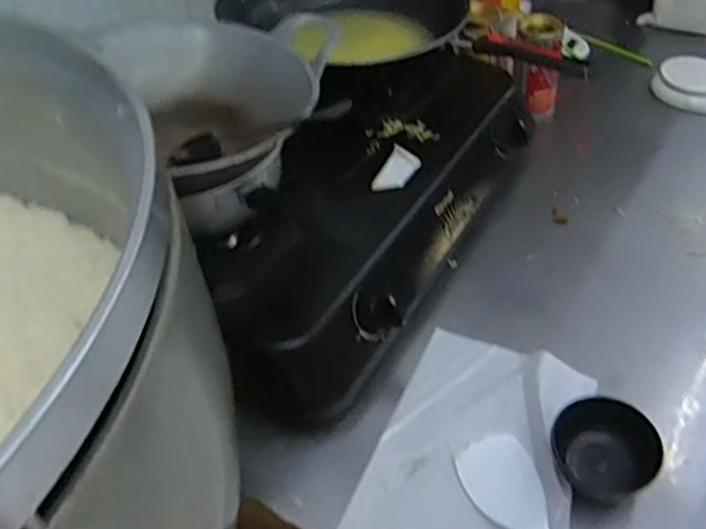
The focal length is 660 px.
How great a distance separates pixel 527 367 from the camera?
683mm

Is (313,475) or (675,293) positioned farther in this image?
(675,293)

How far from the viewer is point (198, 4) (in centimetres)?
107.3

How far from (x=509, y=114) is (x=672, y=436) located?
0.467 m

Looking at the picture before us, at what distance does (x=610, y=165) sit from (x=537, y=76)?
20.0 cm

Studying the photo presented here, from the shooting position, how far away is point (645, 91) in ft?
3.469

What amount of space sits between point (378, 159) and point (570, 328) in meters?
0.299

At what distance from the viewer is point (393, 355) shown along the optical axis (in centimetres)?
72.0

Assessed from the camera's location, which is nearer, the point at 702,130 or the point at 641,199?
the point at 641,199

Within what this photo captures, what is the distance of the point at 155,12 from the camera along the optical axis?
3.341 ft

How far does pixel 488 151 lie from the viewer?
2.794 feet

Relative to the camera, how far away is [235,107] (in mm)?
727

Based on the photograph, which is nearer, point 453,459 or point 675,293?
point 453,459

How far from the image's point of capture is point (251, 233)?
29.44 inches

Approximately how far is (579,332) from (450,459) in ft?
0.747

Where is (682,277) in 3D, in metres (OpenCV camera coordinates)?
(0.397, 0.016, 0.764)

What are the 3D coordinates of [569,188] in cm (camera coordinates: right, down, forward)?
(29.9, -10.5, 88.4)

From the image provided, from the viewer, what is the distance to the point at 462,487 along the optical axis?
603 millimetres

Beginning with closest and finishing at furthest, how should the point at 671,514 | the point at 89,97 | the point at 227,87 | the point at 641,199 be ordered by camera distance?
the point at 89,97 → the point at 671,514 → the point at 227,87 → the point at 641,199

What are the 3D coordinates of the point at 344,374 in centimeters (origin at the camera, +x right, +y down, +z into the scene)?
(-0.8, 11.1, 67.8)

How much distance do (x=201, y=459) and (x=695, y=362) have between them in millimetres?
545

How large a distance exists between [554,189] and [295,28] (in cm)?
42.1

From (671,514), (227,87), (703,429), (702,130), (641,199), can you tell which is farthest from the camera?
(702,130)
